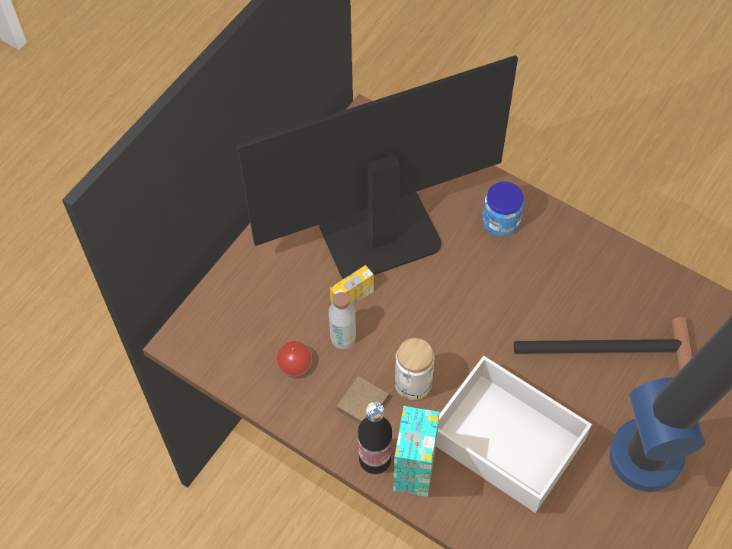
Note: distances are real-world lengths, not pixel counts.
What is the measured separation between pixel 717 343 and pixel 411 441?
54.4 centimetres

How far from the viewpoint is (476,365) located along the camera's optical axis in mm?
2210

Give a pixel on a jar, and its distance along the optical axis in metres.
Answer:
(414, 369), 2.139 metres

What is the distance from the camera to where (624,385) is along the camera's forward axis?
2270 mm

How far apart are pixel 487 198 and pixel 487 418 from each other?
446 mm

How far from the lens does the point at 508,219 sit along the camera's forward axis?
2378 millimetres

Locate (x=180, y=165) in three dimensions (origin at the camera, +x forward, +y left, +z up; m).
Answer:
(2.123, 0.334, 0.196)

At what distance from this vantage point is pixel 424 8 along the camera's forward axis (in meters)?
3.833

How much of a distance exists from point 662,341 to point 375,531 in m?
1.022

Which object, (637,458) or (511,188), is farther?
(511,188)

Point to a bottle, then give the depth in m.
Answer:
(375, 440), 2.054 m

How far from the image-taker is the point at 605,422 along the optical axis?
2.232 metres

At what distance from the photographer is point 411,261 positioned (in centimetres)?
240.6

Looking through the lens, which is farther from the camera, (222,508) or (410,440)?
(222,508)

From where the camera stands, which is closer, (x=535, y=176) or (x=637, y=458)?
(x=637, y=458)

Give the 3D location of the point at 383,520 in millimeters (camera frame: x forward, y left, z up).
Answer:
(2989, -45, -623)

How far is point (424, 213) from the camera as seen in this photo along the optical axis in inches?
96.65

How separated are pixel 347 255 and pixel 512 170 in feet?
4.057

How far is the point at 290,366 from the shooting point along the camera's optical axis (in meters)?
2.237
